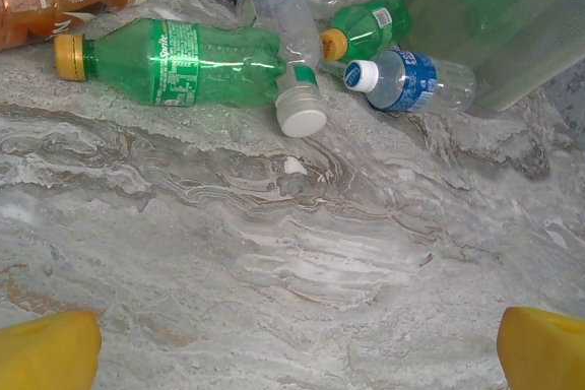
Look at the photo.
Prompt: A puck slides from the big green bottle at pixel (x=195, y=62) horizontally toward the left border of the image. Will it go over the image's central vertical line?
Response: no

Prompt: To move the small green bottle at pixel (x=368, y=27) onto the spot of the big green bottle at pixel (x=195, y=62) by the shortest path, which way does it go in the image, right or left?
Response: left

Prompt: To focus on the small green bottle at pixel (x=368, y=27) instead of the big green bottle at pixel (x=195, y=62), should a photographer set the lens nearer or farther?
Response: farther

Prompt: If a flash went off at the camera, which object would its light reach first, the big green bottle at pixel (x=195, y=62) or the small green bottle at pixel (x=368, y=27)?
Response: the big green bottle

